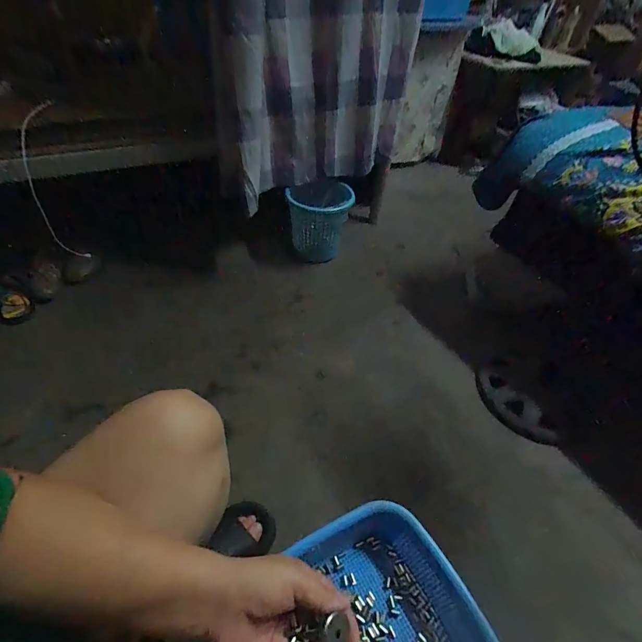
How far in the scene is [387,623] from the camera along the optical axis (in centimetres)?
40.6

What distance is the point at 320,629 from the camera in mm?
310

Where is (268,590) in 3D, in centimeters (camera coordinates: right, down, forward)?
(-4.3, 22.3, 29.9)

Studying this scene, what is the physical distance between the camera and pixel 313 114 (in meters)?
1.059

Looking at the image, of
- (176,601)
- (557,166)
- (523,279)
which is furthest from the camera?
(523,279)

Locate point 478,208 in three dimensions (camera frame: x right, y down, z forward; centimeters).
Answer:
(50.4, -36.1, 115.3)

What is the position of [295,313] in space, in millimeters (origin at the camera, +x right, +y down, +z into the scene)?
(-84, -25, 1174)

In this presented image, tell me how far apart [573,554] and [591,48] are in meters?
2.608

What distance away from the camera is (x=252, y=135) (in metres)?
0.888

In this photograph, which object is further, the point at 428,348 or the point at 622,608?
the point at 428,348

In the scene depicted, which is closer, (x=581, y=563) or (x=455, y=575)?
(x=455, y=575)

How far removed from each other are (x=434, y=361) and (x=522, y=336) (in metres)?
0.234

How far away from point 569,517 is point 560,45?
235.5cm

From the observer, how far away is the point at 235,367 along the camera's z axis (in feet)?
3.338

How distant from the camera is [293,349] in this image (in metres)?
1.130

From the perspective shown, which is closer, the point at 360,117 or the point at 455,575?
the point at 455,575

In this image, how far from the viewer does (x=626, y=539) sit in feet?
2.443

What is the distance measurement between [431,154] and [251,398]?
1.502m

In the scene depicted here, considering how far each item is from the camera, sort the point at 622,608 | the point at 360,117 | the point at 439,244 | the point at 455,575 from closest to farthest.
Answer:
the point at 455,575 → the point at 622,608 → the point at 360,117 → the point at 439,244

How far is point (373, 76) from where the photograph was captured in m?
1.021

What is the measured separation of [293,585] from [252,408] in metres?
0.693

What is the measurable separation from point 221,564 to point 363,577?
215 millimetres

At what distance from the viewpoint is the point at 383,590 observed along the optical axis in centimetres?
42.9
